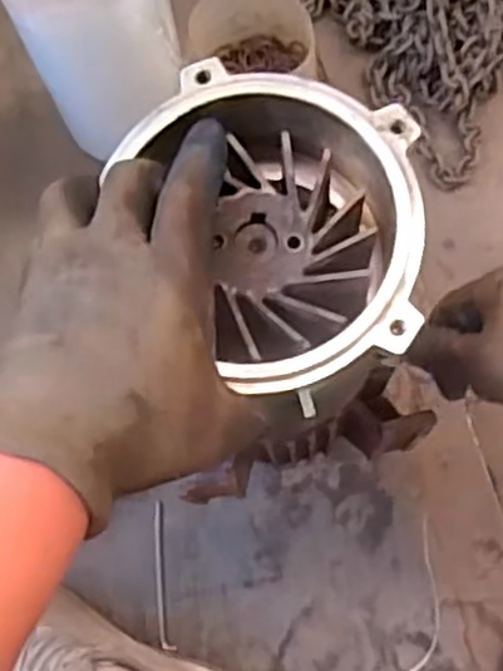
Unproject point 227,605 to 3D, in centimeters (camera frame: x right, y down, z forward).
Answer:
(-2.3, 25.7, 76.2)

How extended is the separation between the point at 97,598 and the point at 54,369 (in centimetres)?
49.3

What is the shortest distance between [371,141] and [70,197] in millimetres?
145

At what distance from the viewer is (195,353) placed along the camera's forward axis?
13.86 inches

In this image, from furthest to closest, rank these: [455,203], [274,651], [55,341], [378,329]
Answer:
[455,203]
[274,651]
[378,329]
[55,341]

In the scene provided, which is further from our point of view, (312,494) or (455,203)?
(455,203)

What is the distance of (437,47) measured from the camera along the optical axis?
2.880ft

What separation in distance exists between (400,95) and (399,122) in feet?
1.72

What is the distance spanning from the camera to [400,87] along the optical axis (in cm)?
90.1

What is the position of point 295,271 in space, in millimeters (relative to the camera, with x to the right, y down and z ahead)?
(20, -29, 386)

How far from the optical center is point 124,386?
13.31 inches

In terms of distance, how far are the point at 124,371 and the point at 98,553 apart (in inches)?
19.26

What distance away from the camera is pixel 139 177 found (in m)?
0.38

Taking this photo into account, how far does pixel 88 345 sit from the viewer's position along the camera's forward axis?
13.47 inches

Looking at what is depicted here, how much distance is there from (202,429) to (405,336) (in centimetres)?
10.4

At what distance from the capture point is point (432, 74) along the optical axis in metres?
0.88

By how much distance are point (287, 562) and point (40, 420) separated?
50.1cm

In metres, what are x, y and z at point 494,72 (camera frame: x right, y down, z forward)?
(0.247, -0.267, 0.879)

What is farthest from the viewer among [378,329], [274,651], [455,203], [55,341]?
[455,203]

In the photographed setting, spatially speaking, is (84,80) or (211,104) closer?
(211,104)

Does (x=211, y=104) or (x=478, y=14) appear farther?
(x=478, y=14)

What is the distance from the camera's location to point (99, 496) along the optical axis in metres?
0.32

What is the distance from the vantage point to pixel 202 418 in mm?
348
